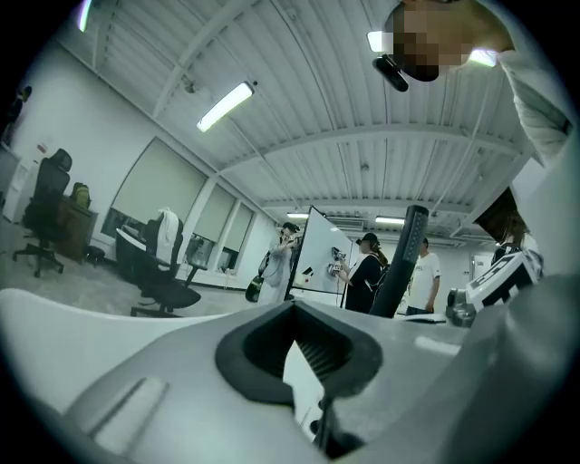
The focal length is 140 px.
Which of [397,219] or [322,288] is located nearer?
[322,288]

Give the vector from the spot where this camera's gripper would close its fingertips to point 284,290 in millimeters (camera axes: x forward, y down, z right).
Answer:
(1304, 580, -85)

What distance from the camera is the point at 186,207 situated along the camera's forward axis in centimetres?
252.9

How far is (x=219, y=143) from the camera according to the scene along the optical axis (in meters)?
2.212

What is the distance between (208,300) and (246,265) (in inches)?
69.50

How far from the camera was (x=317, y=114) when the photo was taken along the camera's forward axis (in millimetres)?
1412

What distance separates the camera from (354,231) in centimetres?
355.9

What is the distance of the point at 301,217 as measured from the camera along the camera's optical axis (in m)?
3.952

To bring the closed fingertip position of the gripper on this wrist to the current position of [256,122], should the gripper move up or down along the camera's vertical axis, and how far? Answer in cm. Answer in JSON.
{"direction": "up", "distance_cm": 169.5}

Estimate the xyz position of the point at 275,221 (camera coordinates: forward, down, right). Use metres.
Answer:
(4.773, -0.373, -0.570)

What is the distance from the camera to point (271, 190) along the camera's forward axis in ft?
11.375

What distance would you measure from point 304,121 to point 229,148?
1582mm

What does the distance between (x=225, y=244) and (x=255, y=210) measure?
136.1 centimetres

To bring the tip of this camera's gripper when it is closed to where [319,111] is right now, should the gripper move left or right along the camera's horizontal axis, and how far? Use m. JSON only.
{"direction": "right", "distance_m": 0.343}

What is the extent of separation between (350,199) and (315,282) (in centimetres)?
219.7

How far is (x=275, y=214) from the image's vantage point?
4421 millimetres

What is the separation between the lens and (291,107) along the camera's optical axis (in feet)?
4.546

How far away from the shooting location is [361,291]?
45.33 inches

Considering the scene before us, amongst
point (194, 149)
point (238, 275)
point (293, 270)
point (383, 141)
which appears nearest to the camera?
point (293, 270)

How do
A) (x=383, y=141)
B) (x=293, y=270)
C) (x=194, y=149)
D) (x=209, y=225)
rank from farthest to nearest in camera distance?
(x=209, y=225) → (x=194, y=149) → (x=383, y=141) → (x=293, y=270)

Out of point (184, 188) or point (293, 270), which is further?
point (184, 188)

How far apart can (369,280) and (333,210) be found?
2.656 meters

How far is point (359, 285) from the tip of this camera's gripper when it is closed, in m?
1.331

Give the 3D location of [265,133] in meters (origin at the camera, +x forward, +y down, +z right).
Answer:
(1.875, -1.562, -0.400)

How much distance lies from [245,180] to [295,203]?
1.428 metres

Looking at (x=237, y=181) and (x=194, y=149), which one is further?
(x=237, y=181)

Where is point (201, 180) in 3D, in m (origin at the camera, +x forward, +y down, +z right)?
(2.758, -1.204, -2.094)
